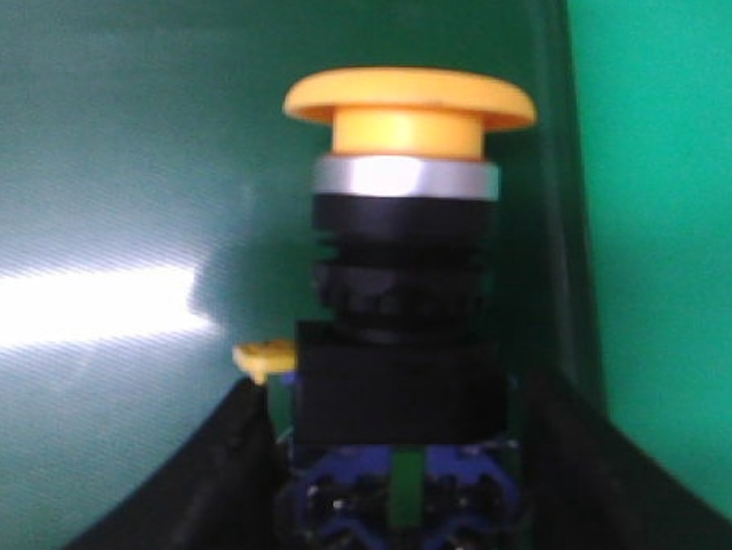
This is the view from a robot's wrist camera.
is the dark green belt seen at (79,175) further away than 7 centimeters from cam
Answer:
Yes.
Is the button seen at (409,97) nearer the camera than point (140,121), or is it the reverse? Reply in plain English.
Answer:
The button seen at (409,97), I think.
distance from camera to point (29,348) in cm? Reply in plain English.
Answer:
Around 15.7 centimeters.
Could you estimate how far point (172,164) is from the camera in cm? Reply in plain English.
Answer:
Estimated at 16.1 centimeters.
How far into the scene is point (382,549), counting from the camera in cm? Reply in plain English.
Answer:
Depth: 10.4 centimeters.
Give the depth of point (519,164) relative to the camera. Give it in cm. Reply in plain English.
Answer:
I'd say 16.6 centimeters.
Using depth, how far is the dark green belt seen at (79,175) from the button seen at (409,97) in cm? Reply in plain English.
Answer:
Roughly 8.5 centimeters in a straight line.
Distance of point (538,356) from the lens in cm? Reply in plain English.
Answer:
Approximately 16.5 centimeters.
